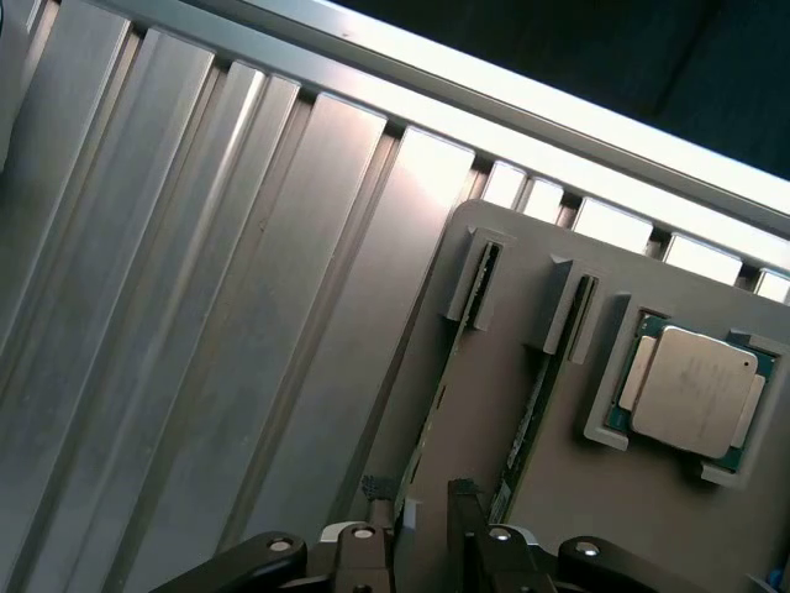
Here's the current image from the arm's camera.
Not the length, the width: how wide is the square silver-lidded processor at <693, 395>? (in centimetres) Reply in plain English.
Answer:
About 3.8 centimeters, judging by the image.
